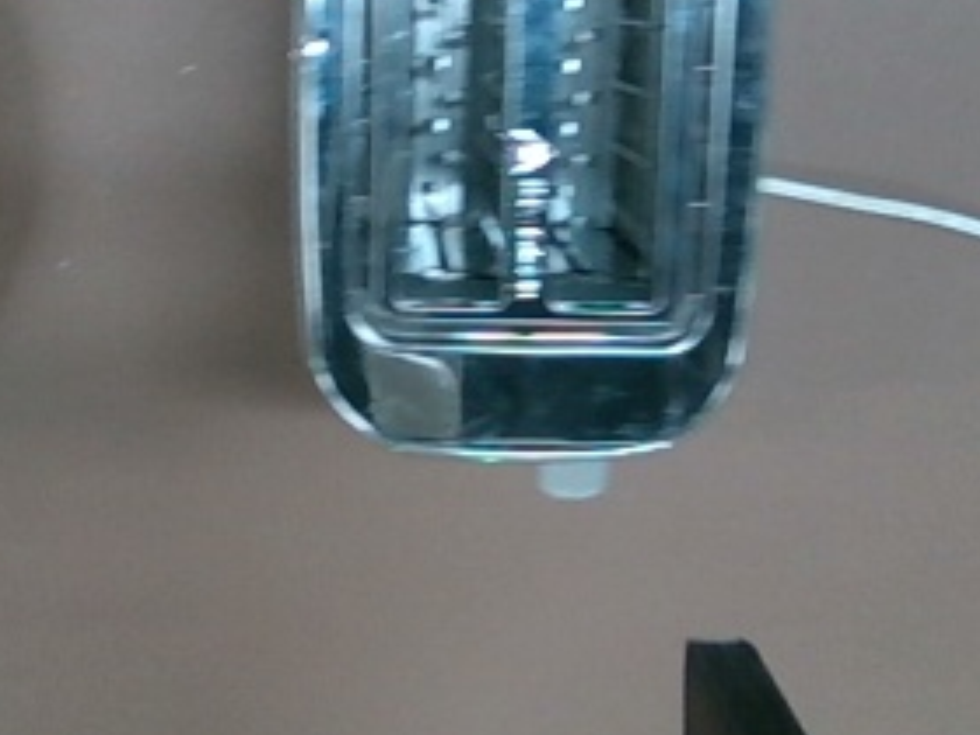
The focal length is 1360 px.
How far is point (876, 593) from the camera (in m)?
0.659
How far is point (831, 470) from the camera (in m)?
0.651
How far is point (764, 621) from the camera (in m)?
0.662
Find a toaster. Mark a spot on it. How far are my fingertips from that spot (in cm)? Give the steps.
Where the fingertips would meet: at (286, 670), depth ≈ 16.4 cm
Toaster: at (540, 127), depth ≈ 45.5 cm
Forward = object depth − fingertip depth = 45.5 − 16.4 = 29.1 cm
Right of the fingertips ≈ 6.6 cm
Down from the fingertips ≈ -7.6 cm
Straight-line distance = √(forward² + right² + down²) = √(29.1² + 6.6² + (-7.6)²) = 30.8 cm
